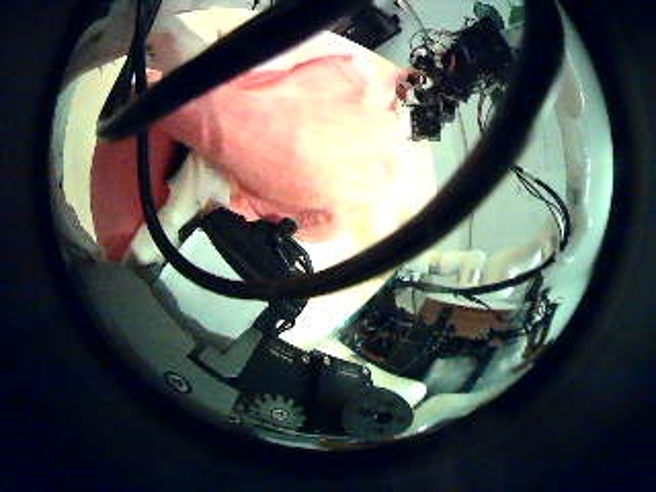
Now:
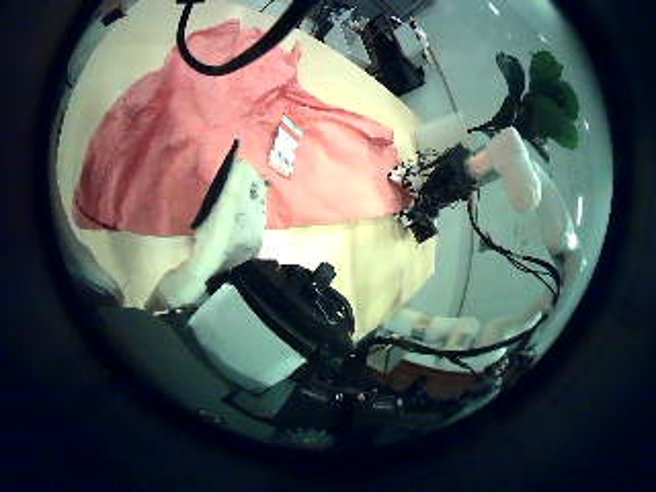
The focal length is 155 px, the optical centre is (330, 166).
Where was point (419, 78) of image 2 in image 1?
[394, 26]
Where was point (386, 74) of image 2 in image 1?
[357, 28]
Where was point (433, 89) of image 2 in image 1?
[411, 34]
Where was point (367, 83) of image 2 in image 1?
[345, 46]
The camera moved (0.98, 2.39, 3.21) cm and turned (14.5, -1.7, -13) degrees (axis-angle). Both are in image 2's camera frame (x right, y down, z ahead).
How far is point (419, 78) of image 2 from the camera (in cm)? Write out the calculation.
Same point in image 1: (394, 26)
Lens distortion: too large to triangulate
Depth by eye ≈ 110.9 cm
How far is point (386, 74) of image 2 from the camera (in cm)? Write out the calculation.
Same point in image 1: (357, 28)
Lens distortion: too large to triangulate
Depth by eye ≈ 112.0 cm
